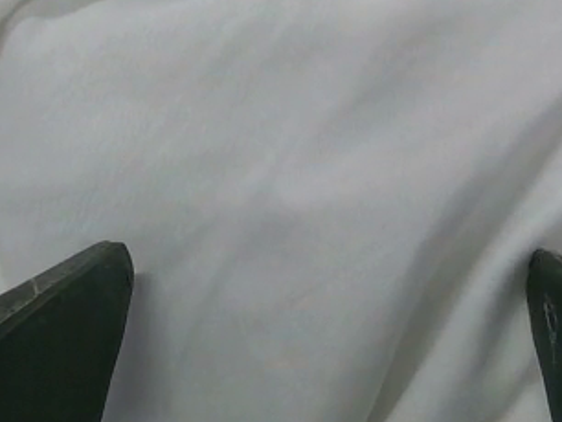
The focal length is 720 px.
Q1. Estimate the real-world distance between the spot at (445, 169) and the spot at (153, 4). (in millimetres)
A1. Around 72 millimetres.

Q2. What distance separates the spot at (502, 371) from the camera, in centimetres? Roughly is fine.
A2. Around 15 centimetres.

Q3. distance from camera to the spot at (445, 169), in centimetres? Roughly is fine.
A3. Around 14 centimetres.

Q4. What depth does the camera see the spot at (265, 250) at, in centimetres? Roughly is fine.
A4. Around 14 centimetres.

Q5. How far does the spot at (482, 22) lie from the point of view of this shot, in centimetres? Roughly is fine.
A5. Around 15 centimetres.

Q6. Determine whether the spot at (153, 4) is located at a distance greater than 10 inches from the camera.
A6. Nope.

